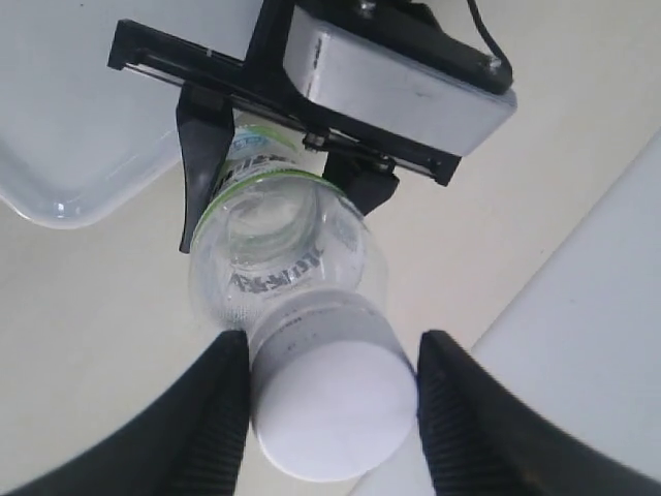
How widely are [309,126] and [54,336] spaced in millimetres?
227

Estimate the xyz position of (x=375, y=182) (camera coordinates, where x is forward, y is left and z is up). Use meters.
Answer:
(0.232, -0.021, 0.021)

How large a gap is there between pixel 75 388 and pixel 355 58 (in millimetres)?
306

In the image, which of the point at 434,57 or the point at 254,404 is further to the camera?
the point at 434,57

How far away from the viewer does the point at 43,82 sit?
0.896ft

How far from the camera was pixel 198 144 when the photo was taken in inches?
8.22

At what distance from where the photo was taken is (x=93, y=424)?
35.4 cm

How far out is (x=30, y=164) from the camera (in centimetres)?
28.3

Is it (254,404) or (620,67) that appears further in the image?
(620,67)

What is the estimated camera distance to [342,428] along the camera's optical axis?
0.313 ft

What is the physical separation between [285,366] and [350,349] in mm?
14

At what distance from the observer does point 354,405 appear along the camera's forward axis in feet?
0.276

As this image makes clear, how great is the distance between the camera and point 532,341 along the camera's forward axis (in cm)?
46.4

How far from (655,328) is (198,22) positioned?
401 mm

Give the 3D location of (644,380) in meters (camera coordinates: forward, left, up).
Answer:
(0.386, -0.237, -0.115)

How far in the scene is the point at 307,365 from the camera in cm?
10.0
